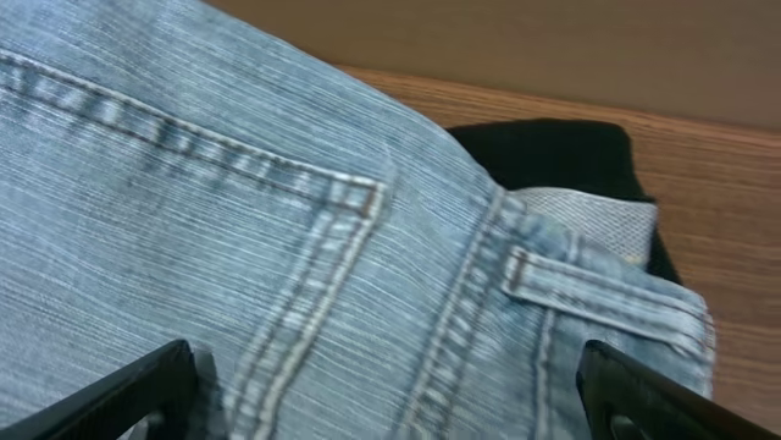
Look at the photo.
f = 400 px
Before grasping the denim near (248, 213), does the gripper need to go left? Answer in JSON.
Answer:
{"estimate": true}
How far must the arm move sideways so the gripper is aligned with the black garment near (557, 153) (metres)? Answer in JSON. Count right as positive.
Answer:
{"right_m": 0.060}
How far forward along the gripper's pointing direction does the black garment near (557, 153) sit relative to the gripper's fingertips (metres)? Answer in JSON.
Answer:
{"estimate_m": 0.068}
What forward advance puts the fingertips level with the denim near (248, 213) (metres)? Answer in JSON.
Answer:
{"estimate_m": 0.029}
How far should the fingers shift up or down, in the wrist frame, to be in line with the denim near (248, 213) (metres)? Answer in JSON. Positive means up.
Answer:
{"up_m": 0.026}
